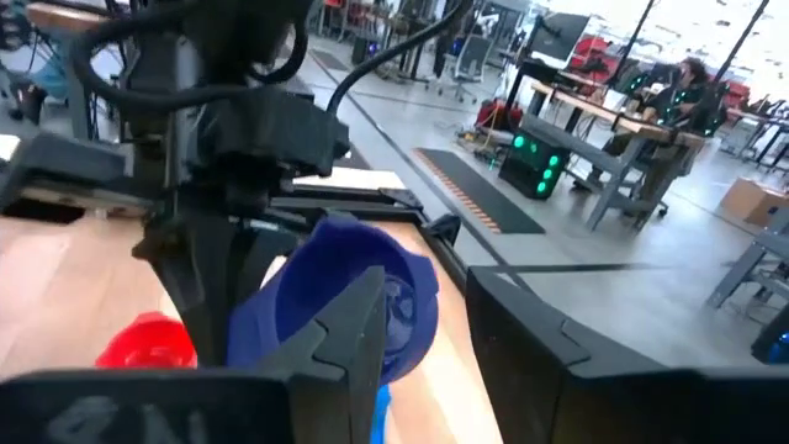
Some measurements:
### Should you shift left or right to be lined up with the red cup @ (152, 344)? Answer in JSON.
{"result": "left"}

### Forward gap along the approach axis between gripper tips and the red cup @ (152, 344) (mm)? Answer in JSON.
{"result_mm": 156}

